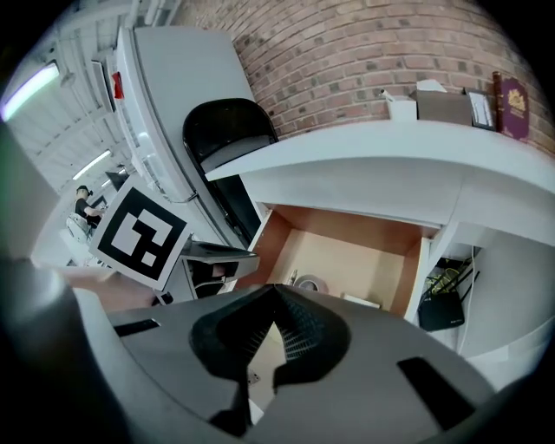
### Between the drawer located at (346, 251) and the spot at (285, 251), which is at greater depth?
The spot at (285, 251).

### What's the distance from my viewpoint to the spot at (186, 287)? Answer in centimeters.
9.1 centimeters.

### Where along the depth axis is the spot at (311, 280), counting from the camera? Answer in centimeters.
22.9 centimeters.

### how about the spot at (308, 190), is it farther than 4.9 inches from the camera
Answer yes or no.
Yes.

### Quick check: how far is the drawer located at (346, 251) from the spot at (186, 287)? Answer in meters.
0.280 meters.

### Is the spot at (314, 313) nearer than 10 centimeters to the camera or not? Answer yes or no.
Yes.

